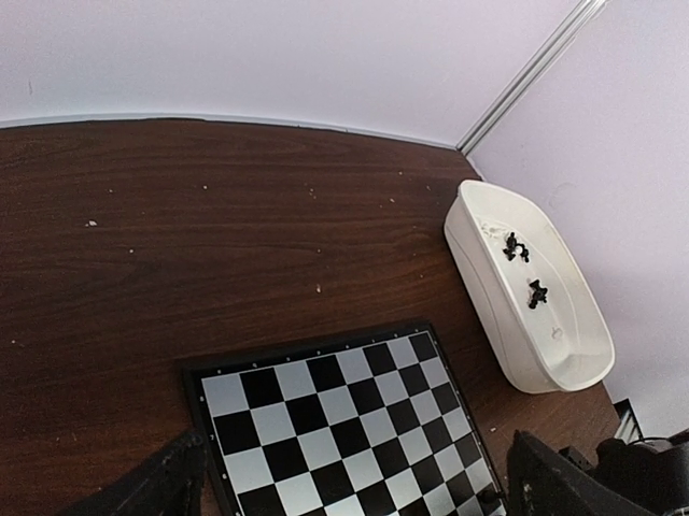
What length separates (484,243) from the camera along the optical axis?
452 millimetres

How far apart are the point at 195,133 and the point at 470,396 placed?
489mm

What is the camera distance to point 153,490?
64 millimetres

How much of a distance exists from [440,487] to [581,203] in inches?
24.61

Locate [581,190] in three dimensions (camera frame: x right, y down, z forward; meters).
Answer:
(0.474, -0.162, 0.641)

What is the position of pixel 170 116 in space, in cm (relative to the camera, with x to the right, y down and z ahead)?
(-25.3, -21.0, 42.7)

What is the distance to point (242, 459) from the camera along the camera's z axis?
9.59 inches

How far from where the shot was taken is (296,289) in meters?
0.377

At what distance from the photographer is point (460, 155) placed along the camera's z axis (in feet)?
2.581

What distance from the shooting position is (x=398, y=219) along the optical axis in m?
0.528

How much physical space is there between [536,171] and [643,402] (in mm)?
562

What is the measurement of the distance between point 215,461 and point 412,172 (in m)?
0.549

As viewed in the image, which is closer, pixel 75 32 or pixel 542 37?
pixel 75 32

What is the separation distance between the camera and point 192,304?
0.310 meters

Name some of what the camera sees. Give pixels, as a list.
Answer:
- white tub (537, 323)

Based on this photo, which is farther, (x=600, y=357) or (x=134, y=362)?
(x=600, y=357)

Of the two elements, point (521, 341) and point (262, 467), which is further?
point (521, 341)

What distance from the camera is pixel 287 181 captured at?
18.20 inches
